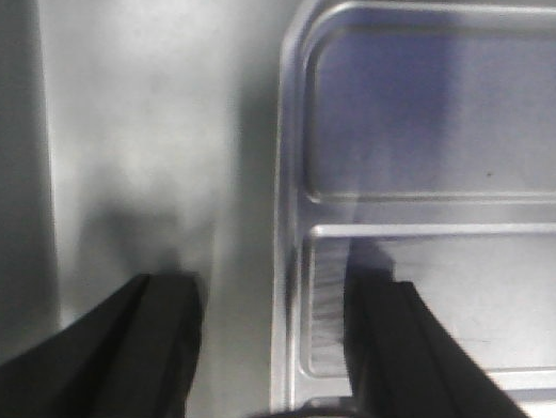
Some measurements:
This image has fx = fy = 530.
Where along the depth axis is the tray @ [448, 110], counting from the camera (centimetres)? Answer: 11.7
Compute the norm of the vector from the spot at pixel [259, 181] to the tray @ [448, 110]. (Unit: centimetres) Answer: 4.5
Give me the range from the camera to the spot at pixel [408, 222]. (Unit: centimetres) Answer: 12.5
